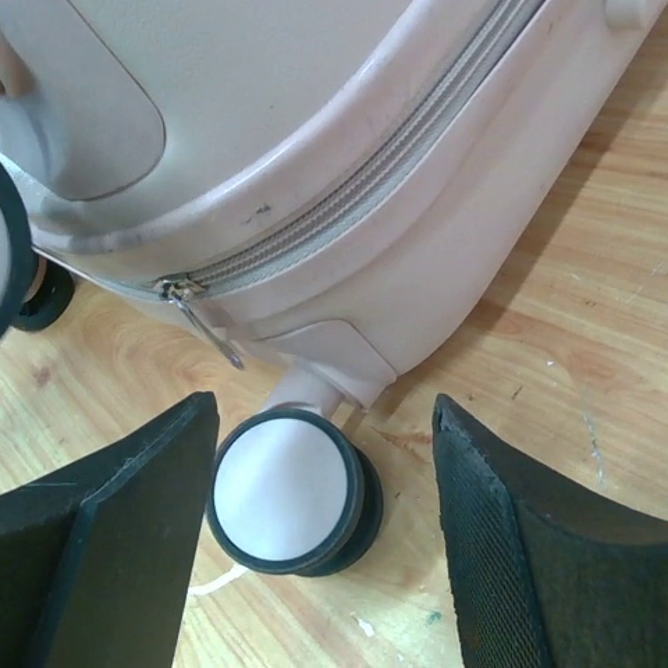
> If you set aside whichever of the zip at pixel <324, 221> and the smaller wheel at pixel <46, 305> is farther from the camera, is the smaller wheel at pixel <46, 305> what remains?
no
> Is the sign of range_to(the zip at pixel <324, 221>) minus range_to(the smaller wheel at pixel <46, 305>) positive or negative?
negative
> Suppose the image were accidentally flipped horizontally. Would the smaller wheel at pixel <46, 305> then show up to the left or right of the zip at pixel <324, 221>?
right
> Would the smaller wheel at pixel <46, 305> sit on the right once the photo is rotated through 180 degrees?
yes
